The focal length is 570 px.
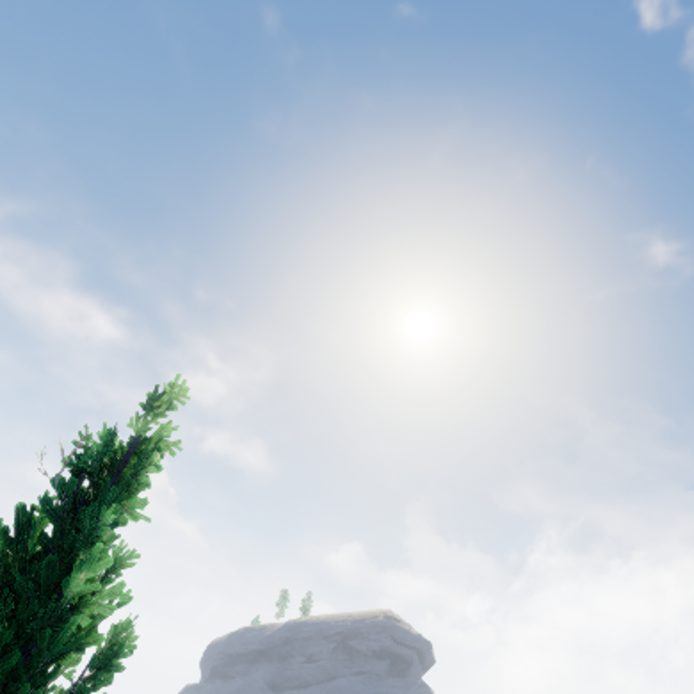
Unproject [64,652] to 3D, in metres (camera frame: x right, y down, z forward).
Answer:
(-1.83, 1.98, 3.59)

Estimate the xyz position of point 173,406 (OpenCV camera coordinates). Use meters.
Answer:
(-1.51, 0.55, 4.91)

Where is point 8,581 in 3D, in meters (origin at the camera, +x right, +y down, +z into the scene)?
(-2.29, 1.60, 3.81)

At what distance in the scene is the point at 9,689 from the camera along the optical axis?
3.36 metres

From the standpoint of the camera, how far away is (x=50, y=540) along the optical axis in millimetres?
3873

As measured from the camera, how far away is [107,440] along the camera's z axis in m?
4.27

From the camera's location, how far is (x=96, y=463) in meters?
4.23

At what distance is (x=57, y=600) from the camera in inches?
143

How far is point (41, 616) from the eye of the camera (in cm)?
368

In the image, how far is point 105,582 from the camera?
13.5 feet

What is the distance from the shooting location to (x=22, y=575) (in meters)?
3.74

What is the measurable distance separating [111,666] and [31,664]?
0.47 metres

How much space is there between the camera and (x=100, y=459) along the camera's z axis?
4184mm
